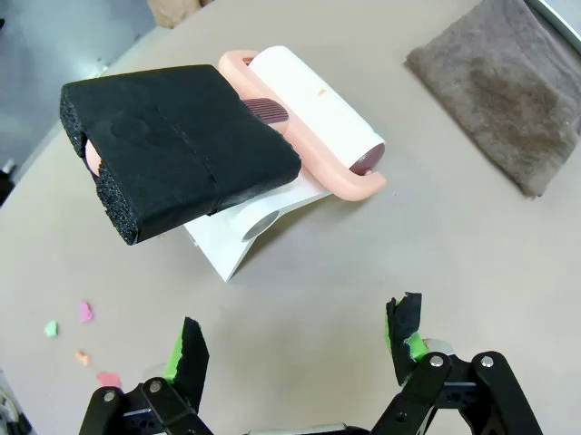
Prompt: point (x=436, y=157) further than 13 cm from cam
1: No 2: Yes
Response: 2: Yes

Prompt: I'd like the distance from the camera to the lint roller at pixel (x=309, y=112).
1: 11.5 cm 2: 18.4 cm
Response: 2: 18.4 cm

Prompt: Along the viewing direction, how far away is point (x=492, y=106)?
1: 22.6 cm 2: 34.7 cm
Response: 1: 22.6 cm

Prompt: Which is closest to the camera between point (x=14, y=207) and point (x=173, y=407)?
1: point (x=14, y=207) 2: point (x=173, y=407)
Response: 2: point (x=173, y=407)

